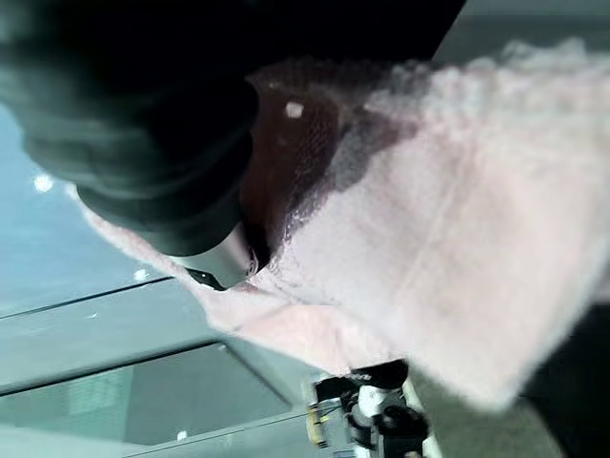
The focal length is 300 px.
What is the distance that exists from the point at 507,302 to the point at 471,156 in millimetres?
54

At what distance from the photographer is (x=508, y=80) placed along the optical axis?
0.319ft

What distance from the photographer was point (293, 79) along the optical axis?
0.346 ft

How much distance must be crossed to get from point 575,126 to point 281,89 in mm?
98

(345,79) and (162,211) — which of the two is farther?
(345,79)

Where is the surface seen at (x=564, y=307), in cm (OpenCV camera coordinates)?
(9.4, 2.2, 10.0)

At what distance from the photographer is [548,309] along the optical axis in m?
0.101

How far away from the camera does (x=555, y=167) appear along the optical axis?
10.1 cm

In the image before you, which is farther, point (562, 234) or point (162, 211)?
point (562, 234)

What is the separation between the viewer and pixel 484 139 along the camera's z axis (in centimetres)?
10.4

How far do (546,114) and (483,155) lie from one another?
2.1 cm

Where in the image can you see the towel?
(457, 248)

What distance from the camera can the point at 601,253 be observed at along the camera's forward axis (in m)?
0.097

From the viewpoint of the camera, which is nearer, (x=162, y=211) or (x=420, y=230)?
(x=162, y=211)

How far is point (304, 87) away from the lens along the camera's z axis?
10.9cm

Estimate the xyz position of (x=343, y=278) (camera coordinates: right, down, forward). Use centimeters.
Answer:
(2.2, 1.4, 11.8)

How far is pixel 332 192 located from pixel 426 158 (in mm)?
35

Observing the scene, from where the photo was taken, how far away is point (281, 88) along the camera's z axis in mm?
111
